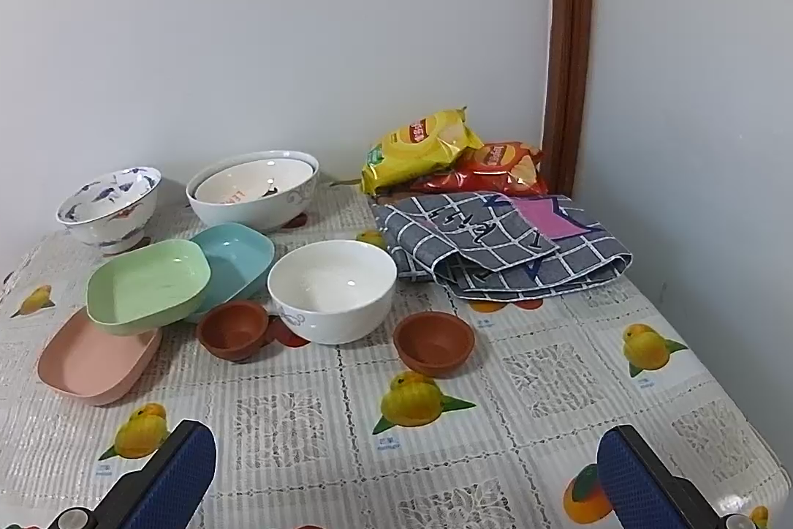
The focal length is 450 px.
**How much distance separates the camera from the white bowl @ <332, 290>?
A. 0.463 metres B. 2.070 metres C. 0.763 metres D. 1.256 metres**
A

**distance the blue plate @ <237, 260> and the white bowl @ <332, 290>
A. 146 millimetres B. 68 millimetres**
A

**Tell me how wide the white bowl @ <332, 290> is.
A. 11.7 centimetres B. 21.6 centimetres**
A

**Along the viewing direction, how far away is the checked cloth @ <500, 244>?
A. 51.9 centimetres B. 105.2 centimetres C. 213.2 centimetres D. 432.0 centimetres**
A

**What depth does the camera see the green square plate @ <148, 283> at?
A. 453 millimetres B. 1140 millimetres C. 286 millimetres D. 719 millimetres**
A

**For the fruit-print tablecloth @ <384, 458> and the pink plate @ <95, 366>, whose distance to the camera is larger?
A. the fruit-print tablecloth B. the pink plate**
B

